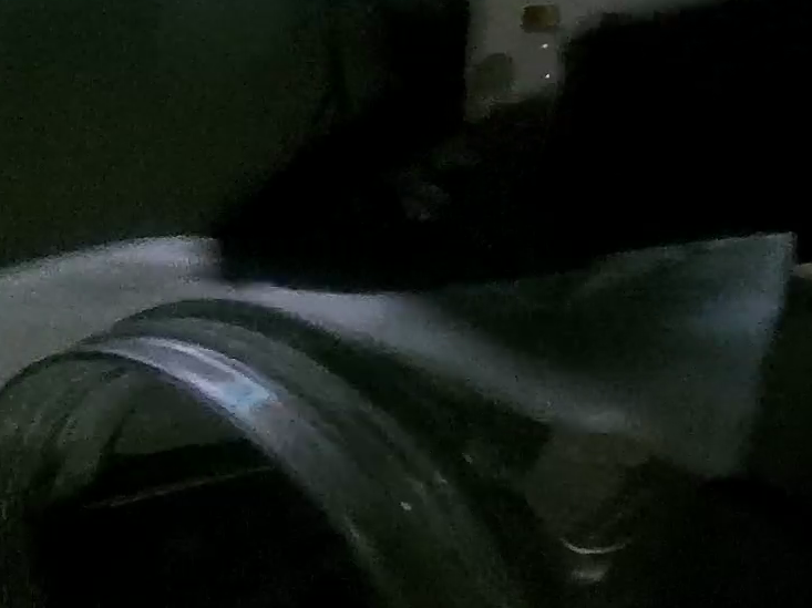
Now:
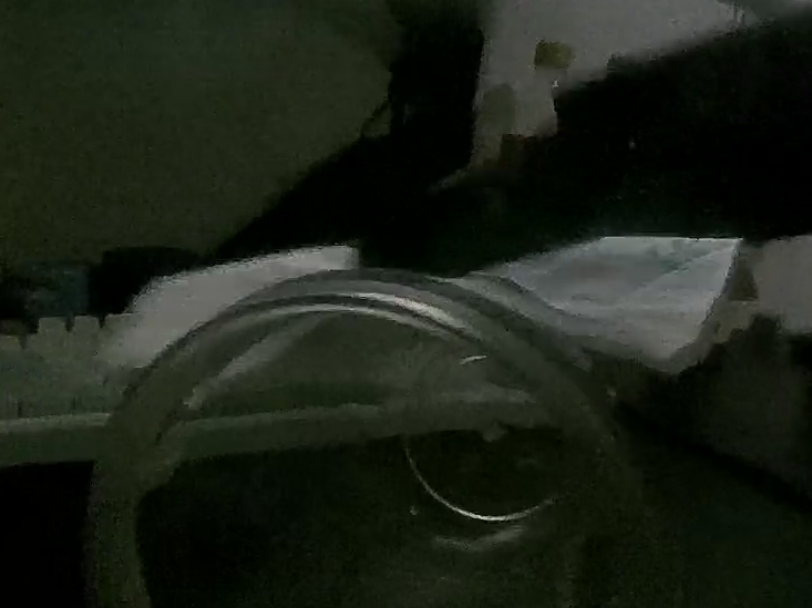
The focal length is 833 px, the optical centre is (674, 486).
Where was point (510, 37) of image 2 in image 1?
[496, 5]
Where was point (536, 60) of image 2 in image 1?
[524, 24]
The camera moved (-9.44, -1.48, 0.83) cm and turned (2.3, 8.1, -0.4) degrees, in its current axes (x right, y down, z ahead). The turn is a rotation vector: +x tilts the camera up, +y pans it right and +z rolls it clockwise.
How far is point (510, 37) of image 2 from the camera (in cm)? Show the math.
In image 1: (496, 5)
Lens distortion: too large to triangulate
Depth ≈ 60.1 cm
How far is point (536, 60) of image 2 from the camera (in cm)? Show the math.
In image 1: (524, 24)
Lens distortion: too large to triangulate
Depth ≈ 61.8 cm
